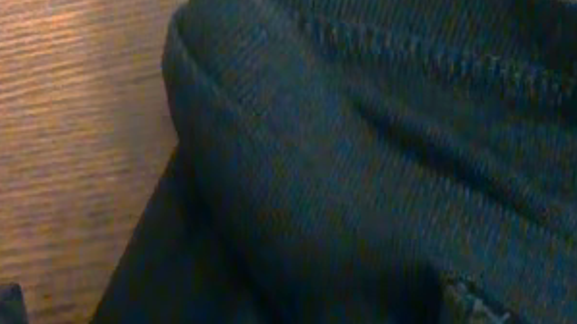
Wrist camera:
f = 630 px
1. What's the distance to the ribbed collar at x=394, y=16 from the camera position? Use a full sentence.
The camera sees the ribbed collar at x=394, y=16 at a depth of 0.109 m.
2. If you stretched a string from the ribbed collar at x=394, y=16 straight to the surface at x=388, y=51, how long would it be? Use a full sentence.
The estimated distance from the surface at x=388, y=51 to the ribbed collar at x=394, y=16 is 0.006 m.
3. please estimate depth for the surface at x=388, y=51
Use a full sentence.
The camera depth at the surface at x=388, y=51 is 0.110 m.
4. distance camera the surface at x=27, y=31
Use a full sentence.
From where the picture was taken, the surface at x=27, y=31 is about 0.113 m away.
